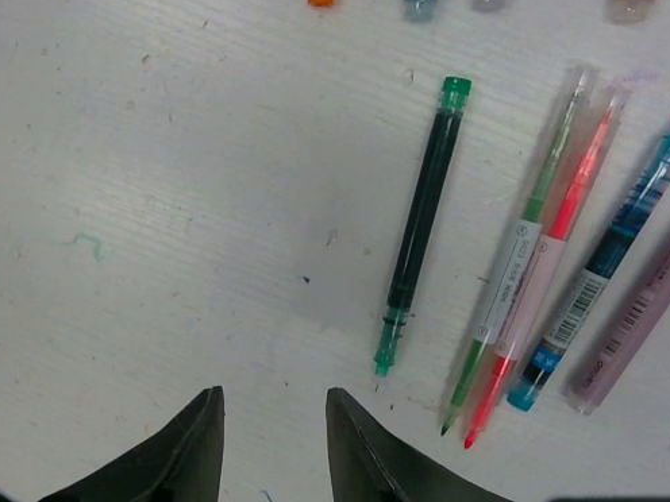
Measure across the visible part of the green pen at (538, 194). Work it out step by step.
Physical size ≈ 14.4 cm
Opposite edges: (448, 430), (587, 67)
Size in pixels = √((587 − 448)² + (430 − 67)²) = 389 px
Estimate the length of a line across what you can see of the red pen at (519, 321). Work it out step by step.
Physical size ≈ 14.4 cm
Opposite edges: (466, 448), (618, 88)
Size in pixels = √((618 − 466)² + (448 − 88)²) = 391 px
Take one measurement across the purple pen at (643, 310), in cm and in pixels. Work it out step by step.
Physical size ≈ 1.1 cm
Opposite edges: (629, 301), (656, 320)
Size in pixels = √((656 − 629)² + (320 − 301)²) = 33 px
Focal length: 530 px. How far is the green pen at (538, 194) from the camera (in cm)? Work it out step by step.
Distance from the camera = focal length × physical size / size in pixels = 530 × 14.4 / 389 = 19.6 cm
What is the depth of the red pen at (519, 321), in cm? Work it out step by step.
Distance from the camera = focal length × physical size / size in pixels = 530 × 14.4 / 391 = 19.5 cm
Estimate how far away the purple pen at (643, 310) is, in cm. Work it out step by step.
Distance from the camera = focal length × physical size / size in pixels = 530 × 1.1 / 33 = 17.7 cm
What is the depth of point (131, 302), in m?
0.24
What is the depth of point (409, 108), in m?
0.19
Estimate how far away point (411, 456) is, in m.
0.09
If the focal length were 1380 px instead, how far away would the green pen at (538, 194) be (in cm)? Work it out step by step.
Distance from the camera = focal length × physical size / size in pixels = 1380 × 14.4 / 389 = 51.1 cm
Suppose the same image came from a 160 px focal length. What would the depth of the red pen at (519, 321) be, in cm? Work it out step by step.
Distance from the camera = focal length × physical size / size in pixels = 160 × 14.4 / 391 = 5.9 cm
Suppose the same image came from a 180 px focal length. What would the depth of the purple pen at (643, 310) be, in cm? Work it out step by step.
Distance from the camera = focal length × physical size / size in pixels = 180 × 1.1 / 33 = 6.0 cm
